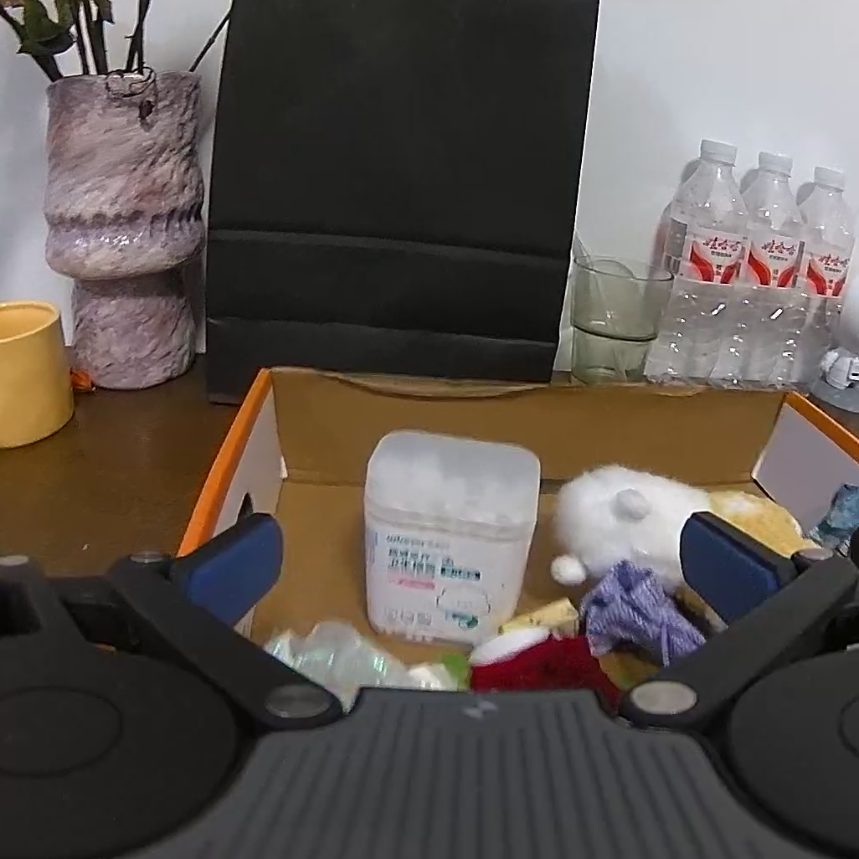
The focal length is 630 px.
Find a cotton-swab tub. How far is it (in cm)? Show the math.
Position in the image: (450, 539)
Edge pixels: (365, 530), (529, 549)
Size in pixels = √((529 - 365)² + (549 - 530)²) = 165 px
Actual size ≈ 6.3 cm
Distance from the camera = focal length · actual size / size in pixels = 630 · 6.3 / 165 = 24.1 cm
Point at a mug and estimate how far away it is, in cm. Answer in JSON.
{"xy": [7, 372], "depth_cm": 32.0}
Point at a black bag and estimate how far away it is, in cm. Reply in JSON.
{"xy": [403, 172], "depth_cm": 40.2}
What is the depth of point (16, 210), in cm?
47.0
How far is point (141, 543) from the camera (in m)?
0.283
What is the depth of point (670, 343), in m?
0.545
